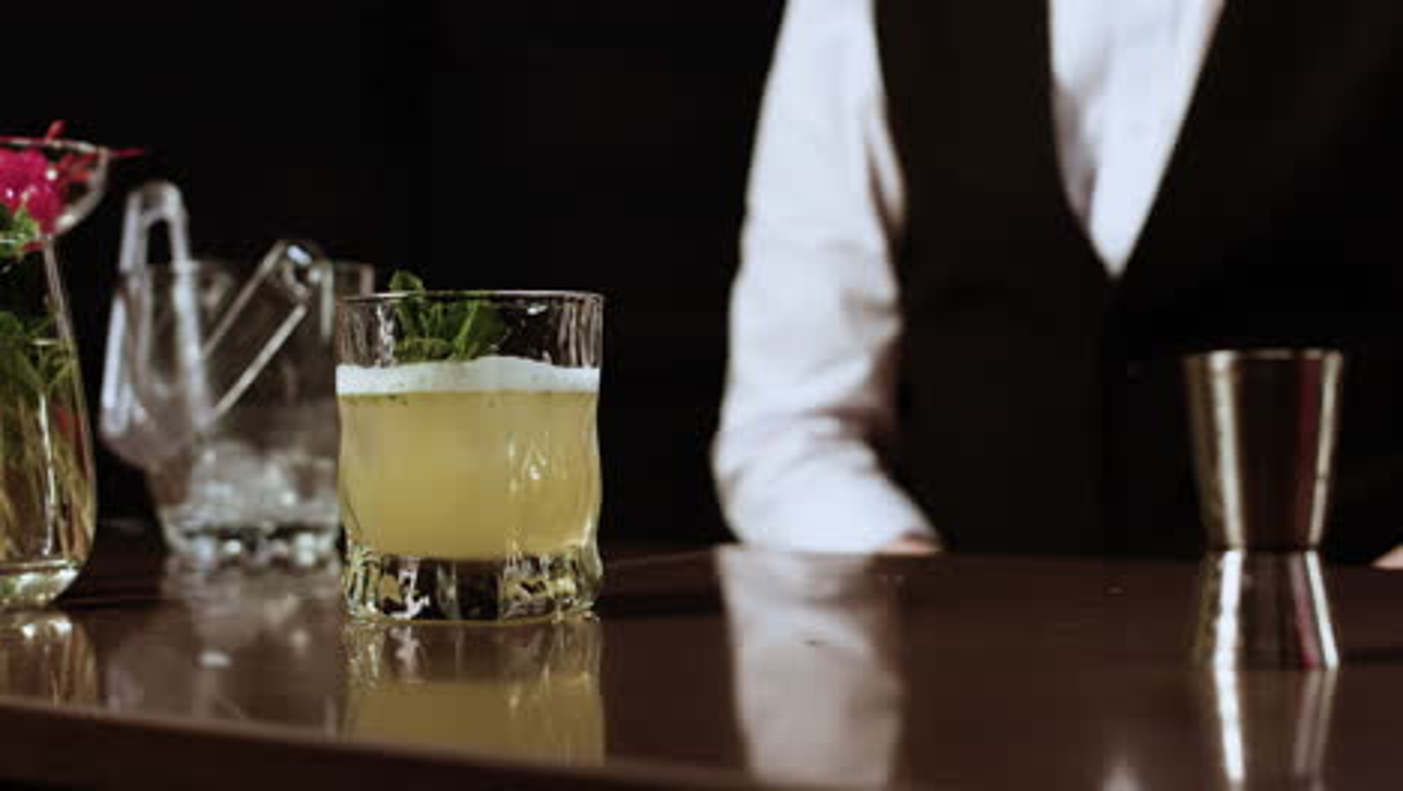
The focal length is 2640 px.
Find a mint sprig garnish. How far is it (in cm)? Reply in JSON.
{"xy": [442, 325], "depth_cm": 81.6}
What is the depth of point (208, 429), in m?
1.141
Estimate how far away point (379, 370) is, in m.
0.832
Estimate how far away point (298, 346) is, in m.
1.163
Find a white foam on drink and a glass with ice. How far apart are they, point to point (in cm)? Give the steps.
White foam on drink: pixel (466, 379), depth ≈ 81.9 cm
Glass with ice: pixel (469, 453), depth ≈ 82.1 cm
Gap in the image plane ≈ 2.3 cm
Depth gap = 82.1 - 81.9 = 0.2 cm
Straight-line distance = √(gap in the image plane² + depth gap²) = √(2.3² + 0.2²) = 2.3 cm
